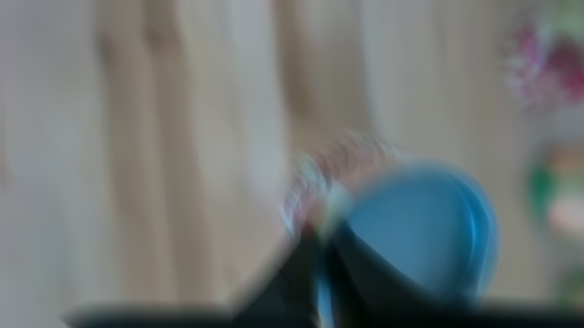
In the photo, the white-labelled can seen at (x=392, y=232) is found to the right of the gripper.
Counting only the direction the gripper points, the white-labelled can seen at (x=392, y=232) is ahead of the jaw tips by 0.4 inches.
